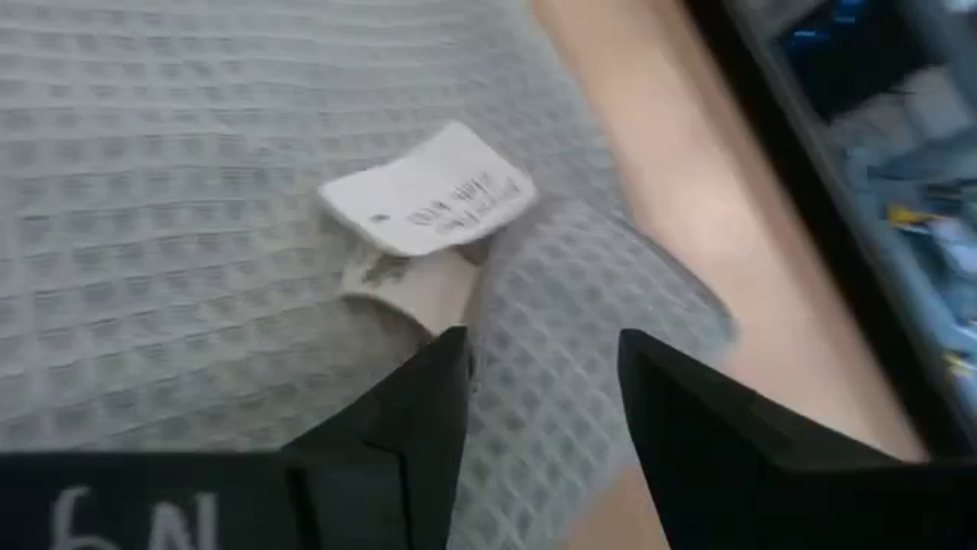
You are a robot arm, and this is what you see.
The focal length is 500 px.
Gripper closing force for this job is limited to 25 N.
**Question:** would 19 millimeters of forward travel leave the gripper short of the white tag @ <429, 190>
Yes or no?
**Answer:** yes

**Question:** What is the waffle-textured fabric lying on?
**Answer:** A light tan surface, like a tabletop.

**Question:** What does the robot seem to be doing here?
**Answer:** It seems to be reaching for the edge of a cloth to grasp or fold it.

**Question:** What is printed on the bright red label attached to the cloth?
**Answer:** The label is white, not red.

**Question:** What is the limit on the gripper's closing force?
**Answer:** The gripper's closing force is limited to 25 N.

**Question:** In which lateral direction, left or right, does the white tag @ <429, 190> sit relative to the gripper? Answer in a sentence.
**Answer:** That's left.

